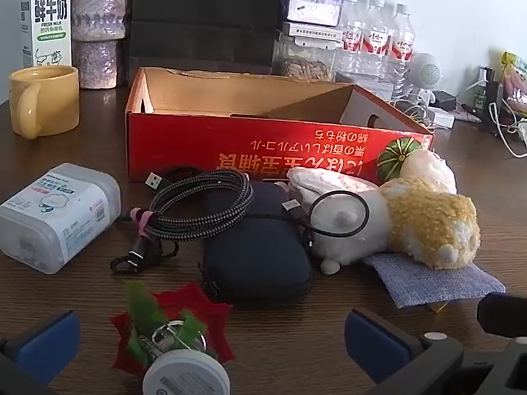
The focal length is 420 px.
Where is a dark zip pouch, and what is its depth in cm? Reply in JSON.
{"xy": [260, 259], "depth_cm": 26.8}
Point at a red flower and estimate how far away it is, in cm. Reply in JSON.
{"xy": [189, 296], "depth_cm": 19.4}
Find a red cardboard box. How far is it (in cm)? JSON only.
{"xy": [257, 125], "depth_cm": 38.2}
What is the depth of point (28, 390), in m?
0.069
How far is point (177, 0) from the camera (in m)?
0.652
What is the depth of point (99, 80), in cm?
71.2
